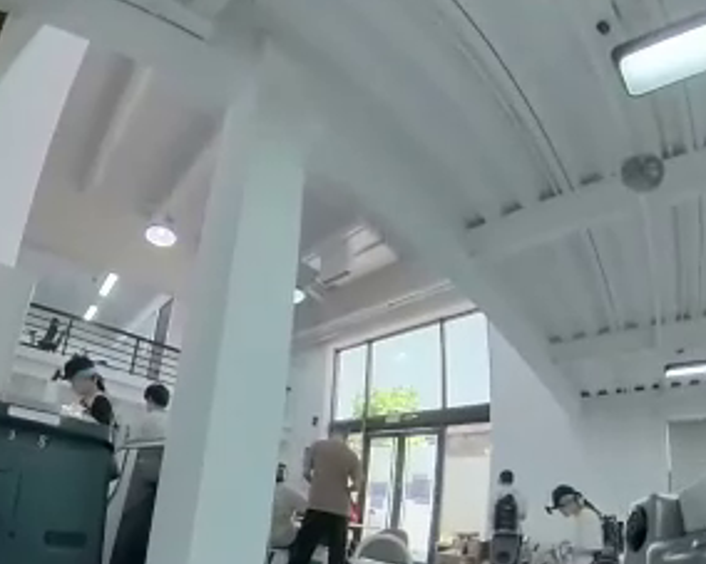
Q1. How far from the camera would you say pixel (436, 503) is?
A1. 528.1 centimetres

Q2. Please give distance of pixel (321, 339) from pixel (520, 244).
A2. 484.9 centimetres

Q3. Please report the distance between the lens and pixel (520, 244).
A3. 240.1 centimetres

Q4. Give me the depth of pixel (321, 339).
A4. 684.1 centimetres

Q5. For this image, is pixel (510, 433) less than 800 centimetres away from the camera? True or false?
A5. true

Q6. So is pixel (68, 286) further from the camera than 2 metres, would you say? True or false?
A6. true

